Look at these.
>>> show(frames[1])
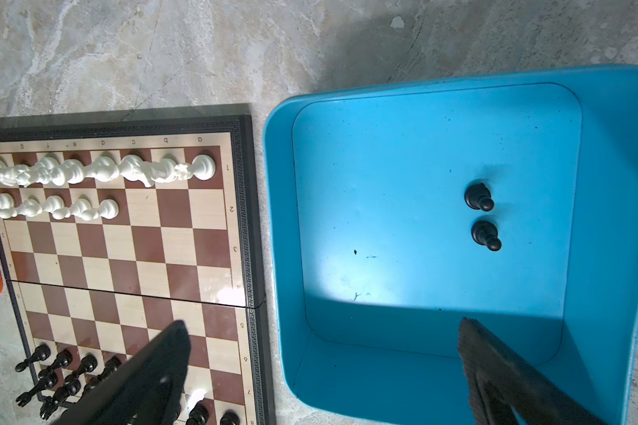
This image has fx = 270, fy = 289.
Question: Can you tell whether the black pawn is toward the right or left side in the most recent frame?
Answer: Left

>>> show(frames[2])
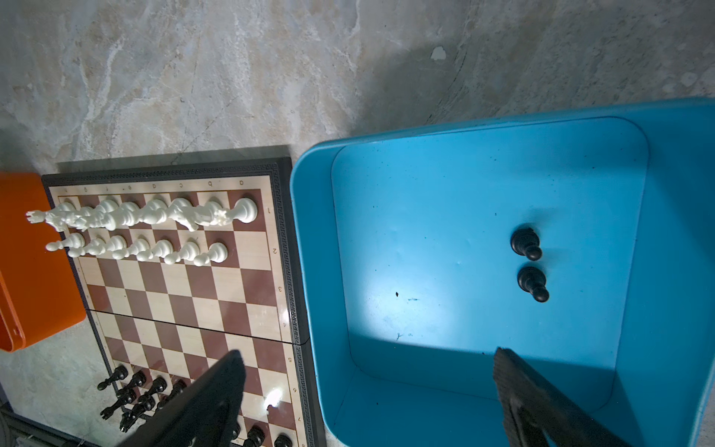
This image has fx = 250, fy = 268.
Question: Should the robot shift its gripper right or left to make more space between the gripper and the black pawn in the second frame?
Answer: Left

